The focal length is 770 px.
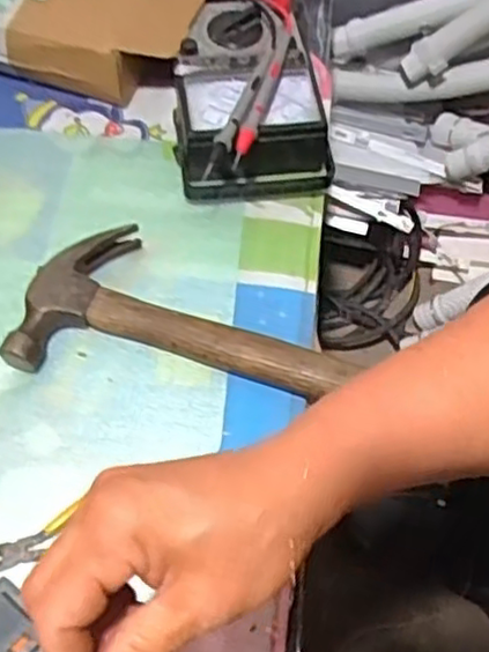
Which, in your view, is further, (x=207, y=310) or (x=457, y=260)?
(x=457, y=260)

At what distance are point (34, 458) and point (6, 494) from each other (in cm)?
2.9

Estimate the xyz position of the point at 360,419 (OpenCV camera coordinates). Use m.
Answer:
(0.045, 0.037, 0.298)

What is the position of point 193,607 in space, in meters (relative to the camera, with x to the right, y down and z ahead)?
(-0.018, 0.101, 0.264)

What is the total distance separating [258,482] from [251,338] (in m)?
0.26

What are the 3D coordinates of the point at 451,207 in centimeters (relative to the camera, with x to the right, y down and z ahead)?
(24.6, -13.8, 92.9)

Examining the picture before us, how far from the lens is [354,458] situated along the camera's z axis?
0.948 ft

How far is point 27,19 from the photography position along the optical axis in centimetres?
64.7

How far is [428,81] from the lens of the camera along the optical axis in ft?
2.81

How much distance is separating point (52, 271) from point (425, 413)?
1.117 feet

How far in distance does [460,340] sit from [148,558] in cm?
15.5

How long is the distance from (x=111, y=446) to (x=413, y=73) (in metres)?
0.55

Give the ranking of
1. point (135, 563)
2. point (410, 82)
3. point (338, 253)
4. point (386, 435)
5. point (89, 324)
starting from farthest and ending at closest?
point (338, 253) → point (410, 82) → point (89, 324) → point (386, 435) → point (135, 563)

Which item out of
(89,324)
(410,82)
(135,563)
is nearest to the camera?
(135,563)

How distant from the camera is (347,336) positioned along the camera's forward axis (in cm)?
88.6

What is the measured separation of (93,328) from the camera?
1.803 ft

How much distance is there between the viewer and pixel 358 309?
2.929 feet

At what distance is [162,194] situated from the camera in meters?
0.63

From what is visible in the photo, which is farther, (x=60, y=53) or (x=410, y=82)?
(x=410, y=82)

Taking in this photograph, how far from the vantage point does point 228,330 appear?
21.16 inches

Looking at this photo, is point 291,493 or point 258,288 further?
point 258,288

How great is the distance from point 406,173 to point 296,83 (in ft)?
0.91

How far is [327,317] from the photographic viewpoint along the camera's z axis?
893mm
